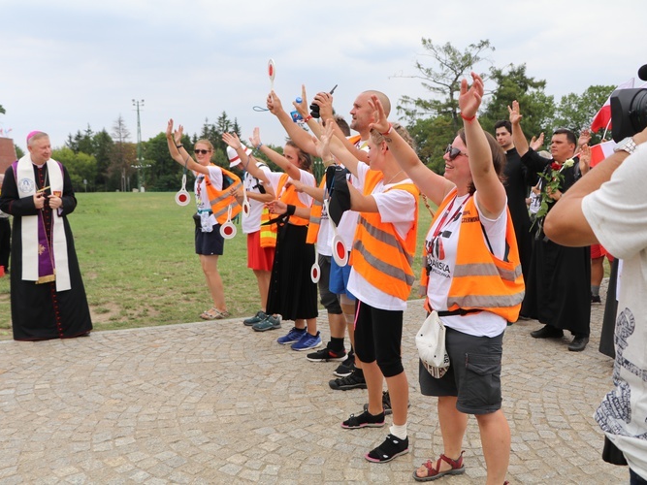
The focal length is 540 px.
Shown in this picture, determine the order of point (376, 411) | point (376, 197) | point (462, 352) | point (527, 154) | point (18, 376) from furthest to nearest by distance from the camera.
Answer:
point (527, 154) > point (18, 376) > point (376, 411) > point (376, 197) > point (462, 352)

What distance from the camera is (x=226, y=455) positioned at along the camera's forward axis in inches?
144

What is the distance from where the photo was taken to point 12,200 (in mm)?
6380

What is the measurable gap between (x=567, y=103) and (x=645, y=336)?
2171 inches

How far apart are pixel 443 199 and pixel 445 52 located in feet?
139

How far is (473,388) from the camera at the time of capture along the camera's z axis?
276 cm

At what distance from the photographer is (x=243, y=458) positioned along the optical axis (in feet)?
11.9

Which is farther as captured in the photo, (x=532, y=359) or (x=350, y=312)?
(x=532, y=359)

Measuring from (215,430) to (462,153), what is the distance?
267 cm

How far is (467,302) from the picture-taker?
2.77 m

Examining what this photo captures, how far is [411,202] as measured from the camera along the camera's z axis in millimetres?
3470

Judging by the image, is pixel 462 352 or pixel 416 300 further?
pixel 416 300

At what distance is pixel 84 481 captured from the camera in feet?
11.1

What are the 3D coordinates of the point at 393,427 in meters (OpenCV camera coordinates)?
(0.47, 1.24, 3.63)

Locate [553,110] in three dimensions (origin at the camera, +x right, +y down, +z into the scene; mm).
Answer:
(18968, -10921, 44590)

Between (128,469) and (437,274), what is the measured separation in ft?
7.61

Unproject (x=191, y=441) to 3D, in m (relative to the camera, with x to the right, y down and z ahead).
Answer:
(-0.93, 1.41, 3.85)

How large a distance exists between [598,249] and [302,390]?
231 inches

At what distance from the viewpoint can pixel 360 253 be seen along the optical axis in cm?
368

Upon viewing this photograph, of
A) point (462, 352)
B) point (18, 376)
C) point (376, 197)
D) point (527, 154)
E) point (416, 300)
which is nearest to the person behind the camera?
point (462, 352)

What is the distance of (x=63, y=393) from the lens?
4738 millimetres

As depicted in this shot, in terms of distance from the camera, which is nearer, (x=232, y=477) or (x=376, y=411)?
(x=232, y=477)

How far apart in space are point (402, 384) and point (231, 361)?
2.47m
